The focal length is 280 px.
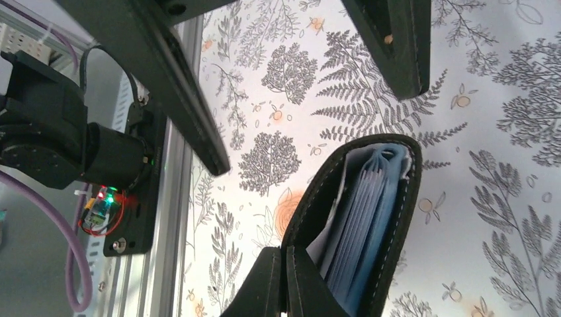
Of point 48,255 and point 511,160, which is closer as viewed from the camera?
point 511,160

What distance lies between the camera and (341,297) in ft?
0.312

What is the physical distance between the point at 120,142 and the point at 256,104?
0.148 m

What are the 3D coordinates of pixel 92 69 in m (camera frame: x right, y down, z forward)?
(-0.344, -0.166, 0.511)

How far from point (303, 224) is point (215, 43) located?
12.32 inches

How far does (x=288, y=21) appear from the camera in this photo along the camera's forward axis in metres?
0.293

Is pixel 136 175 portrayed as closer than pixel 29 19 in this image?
Yes

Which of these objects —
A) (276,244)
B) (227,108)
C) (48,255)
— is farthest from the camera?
(48,255)

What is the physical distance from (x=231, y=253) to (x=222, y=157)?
16.4 cm

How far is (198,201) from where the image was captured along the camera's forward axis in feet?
0.920

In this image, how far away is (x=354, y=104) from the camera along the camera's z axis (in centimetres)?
22.4

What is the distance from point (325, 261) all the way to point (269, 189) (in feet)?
0.473

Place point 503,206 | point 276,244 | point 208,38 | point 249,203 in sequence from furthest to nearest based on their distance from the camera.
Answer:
point 208,38
point 249,203
point 276,244
point 503,206

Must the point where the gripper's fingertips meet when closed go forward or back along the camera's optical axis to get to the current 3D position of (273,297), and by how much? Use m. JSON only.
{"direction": "back", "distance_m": 0.032}

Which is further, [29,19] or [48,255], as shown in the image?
[29,19]

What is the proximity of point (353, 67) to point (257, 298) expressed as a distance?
21.6cm

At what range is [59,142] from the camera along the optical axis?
9.25 inches

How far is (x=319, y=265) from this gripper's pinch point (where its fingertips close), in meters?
0.013

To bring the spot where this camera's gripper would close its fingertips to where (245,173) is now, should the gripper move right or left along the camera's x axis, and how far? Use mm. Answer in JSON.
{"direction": "left", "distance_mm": 35}

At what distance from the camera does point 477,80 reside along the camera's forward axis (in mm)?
184

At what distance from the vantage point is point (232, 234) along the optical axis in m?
0.247

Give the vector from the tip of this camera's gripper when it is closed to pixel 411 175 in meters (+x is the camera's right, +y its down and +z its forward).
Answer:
(0.043, -0.029, 0.003)

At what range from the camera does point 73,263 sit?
34.4 centimetres

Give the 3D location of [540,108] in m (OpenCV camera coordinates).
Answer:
(0.150, -0.030, 0.162)

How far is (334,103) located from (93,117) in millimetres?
407

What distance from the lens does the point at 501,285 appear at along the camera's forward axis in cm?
14.8

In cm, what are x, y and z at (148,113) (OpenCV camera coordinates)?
(-16.3, -5.9, 34.7)
